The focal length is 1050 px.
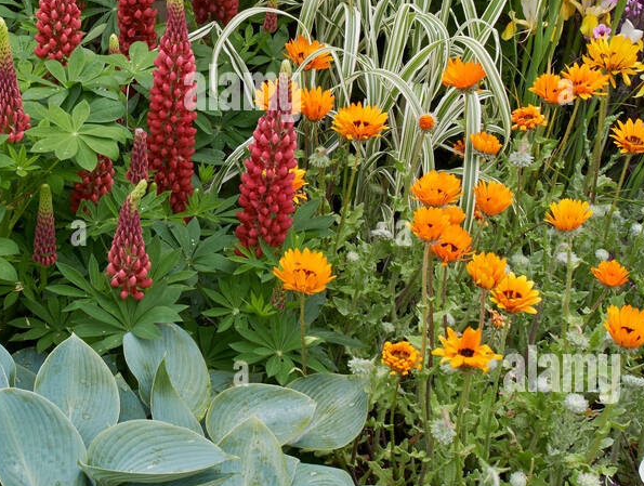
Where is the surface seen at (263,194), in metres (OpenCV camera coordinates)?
(-0.14, -0.12, 2.55)

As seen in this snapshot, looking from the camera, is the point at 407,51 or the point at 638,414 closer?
the point at 638,414

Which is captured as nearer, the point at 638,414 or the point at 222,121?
the point at 638,414

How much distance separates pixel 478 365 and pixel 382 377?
34 centimetres

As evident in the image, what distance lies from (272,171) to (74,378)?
666 millimetres

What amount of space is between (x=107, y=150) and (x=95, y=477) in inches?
28.5

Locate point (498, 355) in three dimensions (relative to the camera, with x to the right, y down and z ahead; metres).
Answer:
(0.39, 0.25, 2.44)

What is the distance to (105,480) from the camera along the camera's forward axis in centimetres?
225

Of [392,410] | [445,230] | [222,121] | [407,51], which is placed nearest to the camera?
[445,230]

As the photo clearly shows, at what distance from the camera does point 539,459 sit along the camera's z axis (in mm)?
2652

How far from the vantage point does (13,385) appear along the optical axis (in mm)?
2522

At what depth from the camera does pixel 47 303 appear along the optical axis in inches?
108

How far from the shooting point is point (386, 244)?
300 cm

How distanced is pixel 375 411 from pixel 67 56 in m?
1.26

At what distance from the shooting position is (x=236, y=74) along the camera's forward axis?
3222 mm

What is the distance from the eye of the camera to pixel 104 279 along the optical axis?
2.53 metres

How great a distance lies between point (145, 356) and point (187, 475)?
351mm

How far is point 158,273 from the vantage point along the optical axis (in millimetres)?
2562

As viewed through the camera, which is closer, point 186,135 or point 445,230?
point 445,230

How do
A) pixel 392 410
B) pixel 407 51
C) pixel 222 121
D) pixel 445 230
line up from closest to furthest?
pixel 445 230 < pixel 392 410 < pixel 222 121 < pixel 407 51

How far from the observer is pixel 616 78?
3.98 m

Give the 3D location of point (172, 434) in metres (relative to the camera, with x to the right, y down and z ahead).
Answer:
(-0.32, 0.41, 2.27)

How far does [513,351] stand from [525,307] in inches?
32.6
